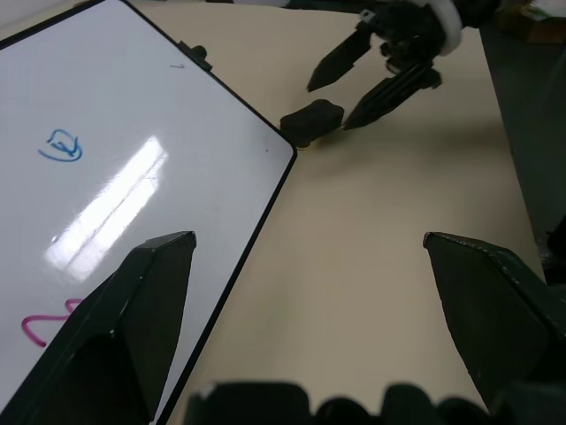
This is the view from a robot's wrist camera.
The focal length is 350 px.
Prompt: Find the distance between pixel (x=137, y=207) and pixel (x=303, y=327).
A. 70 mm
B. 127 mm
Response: B

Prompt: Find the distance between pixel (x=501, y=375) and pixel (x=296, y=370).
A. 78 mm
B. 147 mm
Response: B

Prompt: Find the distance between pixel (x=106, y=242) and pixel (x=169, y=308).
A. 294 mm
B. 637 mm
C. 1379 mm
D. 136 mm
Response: D

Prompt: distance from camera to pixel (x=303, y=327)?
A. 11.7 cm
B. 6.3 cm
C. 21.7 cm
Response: C

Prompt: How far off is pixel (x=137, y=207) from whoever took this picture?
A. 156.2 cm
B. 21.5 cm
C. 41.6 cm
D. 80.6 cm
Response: B

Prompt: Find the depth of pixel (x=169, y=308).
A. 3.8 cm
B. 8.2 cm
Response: B

